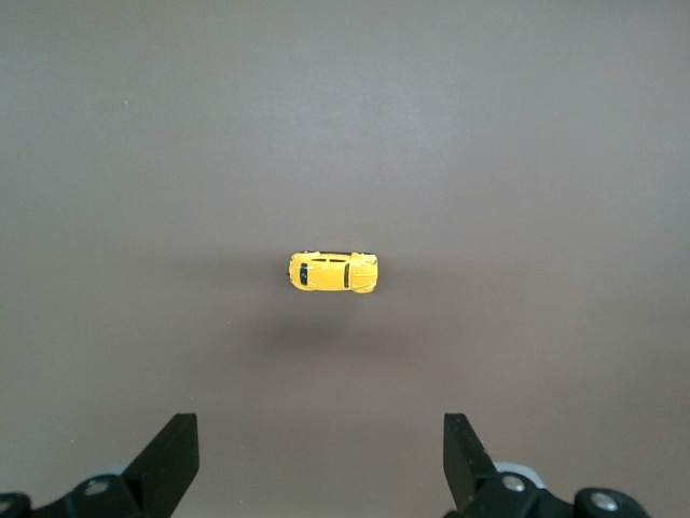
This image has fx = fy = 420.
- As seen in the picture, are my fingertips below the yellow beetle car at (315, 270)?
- yes
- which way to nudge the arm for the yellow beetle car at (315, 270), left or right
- left
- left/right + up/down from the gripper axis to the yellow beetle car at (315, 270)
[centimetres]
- left: 2.7 cm, up: 2.8 cm
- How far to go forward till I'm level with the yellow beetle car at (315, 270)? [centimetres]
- 30.3 cm
